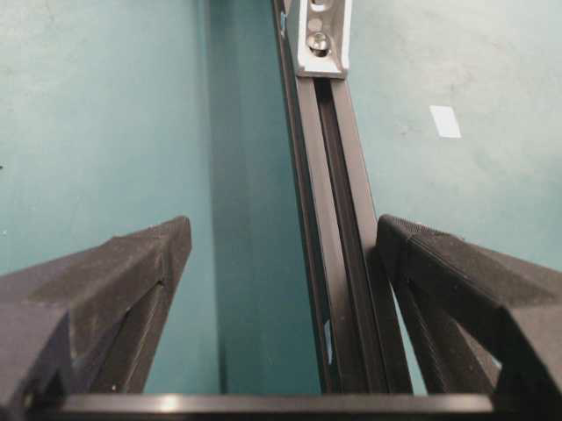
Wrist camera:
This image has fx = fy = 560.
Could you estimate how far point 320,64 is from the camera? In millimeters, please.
197mm
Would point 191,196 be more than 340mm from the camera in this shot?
No
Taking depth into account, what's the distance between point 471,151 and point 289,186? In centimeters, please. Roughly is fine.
9cm
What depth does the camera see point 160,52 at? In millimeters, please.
240mm
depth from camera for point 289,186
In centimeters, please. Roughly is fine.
22cm
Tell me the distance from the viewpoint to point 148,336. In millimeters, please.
133mm
